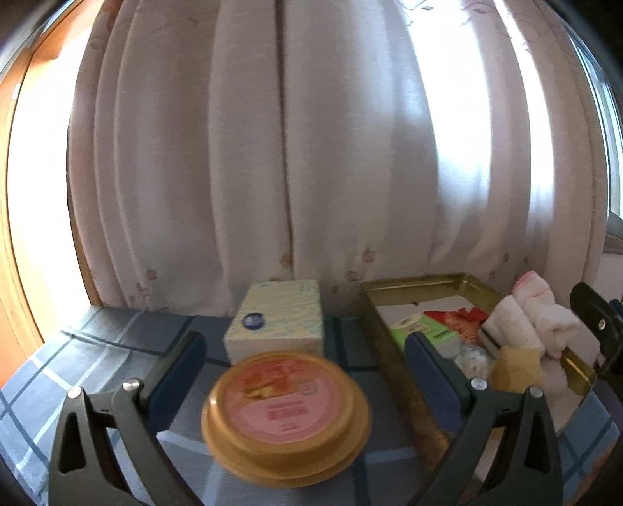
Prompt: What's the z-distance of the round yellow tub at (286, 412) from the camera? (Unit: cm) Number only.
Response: 12.9

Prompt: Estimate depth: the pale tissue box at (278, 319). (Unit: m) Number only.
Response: 0.230

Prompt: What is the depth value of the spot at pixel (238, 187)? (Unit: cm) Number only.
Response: 26.1

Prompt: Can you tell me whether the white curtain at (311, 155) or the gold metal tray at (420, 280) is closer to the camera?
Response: white curtain

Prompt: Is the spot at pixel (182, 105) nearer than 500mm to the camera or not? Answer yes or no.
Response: Yes

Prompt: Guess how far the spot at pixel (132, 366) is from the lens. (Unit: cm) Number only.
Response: 21.1

